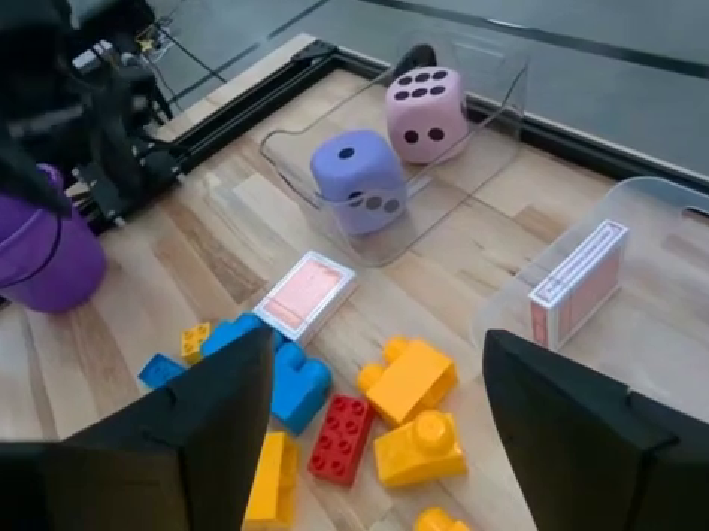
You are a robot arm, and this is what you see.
How far should you strafe to line up with the yellow studded block at (418, 455)? Answer: Right by 47 mm
The red block at (342, 439): how far in front of the fingers, along the direction the hand points? Answer: 209 mm
Please report the up or down distance, in the wrist camera image, between the gripper's pointing line and the red block at (342, 439). Answer: Down by 204 mm
lateral delta fingertips to the red block at (342, 439) Answer: Left by 5 mm
